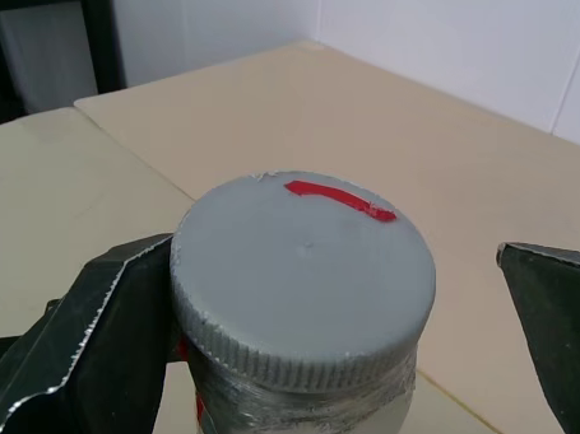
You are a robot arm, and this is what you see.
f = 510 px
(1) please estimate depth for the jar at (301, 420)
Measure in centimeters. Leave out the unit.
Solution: 7.3
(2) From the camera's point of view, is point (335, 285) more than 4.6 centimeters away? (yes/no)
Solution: yes
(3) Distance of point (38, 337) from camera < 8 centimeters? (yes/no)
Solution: yes
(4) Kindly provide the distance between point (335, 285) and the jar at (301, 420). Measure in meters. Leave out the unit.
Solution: 0.020
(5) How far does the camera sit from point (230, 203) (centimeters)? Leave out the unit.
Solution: 8.9
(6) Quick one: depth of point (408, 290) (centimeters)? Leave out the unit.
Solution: 8.0
